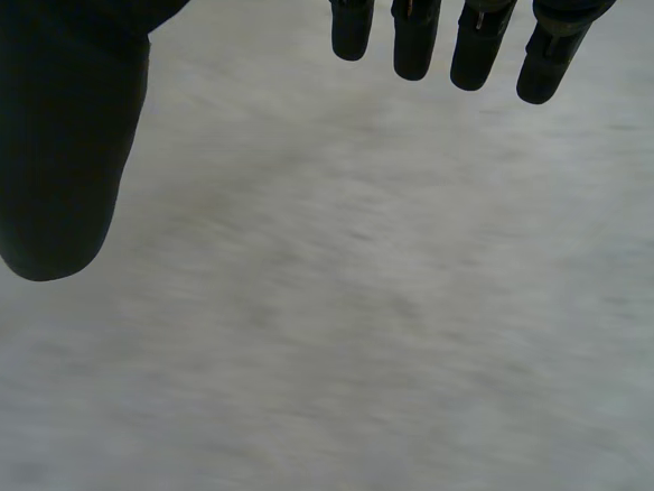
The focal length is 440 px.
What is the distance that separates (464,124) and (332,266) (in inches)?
12.98

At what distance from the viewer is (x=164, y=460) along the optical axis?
539 millimetres

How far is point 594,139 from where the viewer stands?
2.433 feet

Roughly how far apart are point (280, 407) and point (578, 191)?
0.572 m

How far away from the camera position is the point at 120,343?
1.874 ft

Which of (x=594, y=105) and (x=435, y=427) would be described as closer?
(x=435, y=427)

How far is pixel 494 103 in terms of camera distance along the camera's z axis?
29.11 inches

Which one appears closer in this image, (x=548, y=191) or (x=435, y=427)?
(x=435, y=427)

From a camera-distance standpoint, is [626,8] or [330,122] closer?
[330,122]

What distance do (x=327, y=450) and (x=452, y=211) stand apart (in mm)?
383

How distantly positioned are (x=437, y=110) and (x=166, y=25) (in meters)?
0.468

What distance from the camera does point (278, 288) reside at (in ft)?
2.010

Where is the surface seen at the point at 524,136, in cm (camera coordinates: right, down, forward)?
(33.1, -18.3, 72.8)

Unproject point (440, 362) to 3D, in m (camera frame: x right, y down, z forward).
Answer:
(0.156, 0.161, 0.606)

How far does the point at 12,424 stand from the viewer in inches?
21.00

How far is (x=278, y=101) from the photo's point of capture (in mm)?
696

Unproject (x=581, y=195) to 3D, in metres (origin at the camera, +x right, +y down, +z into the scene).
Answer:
(0.415, -0.081, 0.707)

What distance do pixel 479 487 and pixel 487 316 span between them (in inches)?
8.69

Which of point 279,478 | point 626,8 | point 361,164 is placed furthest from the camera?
point 626,8

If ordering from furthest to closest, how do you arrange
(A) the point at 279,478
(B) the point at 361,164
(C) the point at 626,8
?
1. (C) the point at 626,8
2. (B) the point at 361,164
3. (A) the point at 279,478

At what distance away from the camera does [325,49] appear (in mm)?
734

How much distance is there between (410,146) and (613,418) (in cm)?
48.7

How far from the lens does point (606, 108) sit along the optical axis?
764 millimetres
